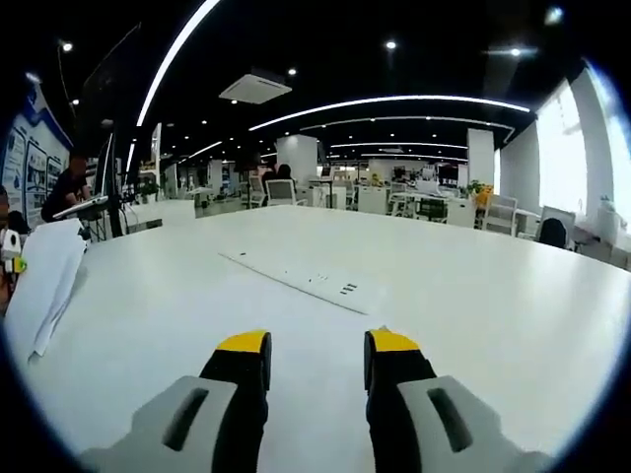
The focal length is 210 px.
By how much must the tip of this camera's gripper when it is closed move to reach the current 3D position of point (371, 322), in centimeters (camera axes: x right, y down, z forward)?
(4.1, 2.4, 5.5)

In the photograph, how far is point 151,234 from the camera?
0.528m

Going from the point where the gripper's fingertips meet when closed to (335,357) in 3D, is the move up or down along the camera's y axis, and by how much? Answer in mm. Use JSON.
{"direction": "down", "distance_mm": 36}

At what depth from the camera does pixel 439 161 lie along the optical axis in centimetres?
467.5

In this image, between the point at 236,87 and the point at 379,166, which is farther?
the point at 379,166

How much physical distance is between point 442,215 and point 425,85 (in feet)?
7.705

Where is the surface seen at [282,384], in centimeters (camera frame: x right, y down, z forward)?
(-2.3, 9.9, 11.5)

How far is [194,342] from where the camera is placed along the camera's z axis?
0.144 meters

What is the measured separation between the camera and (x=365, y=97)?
331.4 centimetres

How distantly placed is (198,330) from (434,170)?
568.9cm

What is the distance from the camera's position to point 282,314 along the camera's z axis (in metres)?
0.197

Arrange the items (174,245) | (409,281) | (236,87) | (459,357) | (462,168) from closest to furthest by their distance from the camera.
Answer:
(459,357), (409,281), (174,245), (236,87), (462,168)

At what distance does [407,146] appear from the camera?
4805 mm

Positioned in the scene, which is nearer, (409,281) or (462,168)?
(409,281)

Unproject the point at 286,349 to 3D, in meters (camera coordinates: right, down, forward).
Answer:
(-0.024, 0.089, 0.150)

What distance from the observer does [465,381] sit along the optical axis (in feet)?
0.309

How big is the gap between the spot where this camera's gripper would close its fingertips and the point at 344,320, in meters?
0.066

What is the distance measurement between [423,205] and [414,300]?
3620 millimetres

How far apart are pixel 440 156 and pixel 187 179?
6.763 meters

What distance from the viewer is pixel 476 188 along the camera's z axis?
218.6cm

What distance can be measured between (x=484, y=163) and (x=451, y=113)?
1.447 meters

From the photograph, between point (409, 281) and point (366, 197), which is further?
point (366, 197)

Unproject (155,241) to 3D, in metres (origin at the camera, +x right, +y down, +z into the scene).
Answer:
(-0.435, 0.007, 0.436)

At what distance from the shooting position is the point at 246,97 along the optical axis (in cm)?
285.9

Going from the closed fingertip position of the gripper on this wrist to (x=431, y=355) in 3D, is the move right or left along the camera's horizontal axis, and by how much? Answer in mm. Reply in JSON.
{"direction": "right", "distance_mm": 82}

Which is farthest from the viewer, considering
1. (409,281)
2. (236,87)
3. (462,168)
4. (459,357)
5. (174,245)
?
(462,168)

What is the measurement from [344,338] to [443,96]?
4221 mm
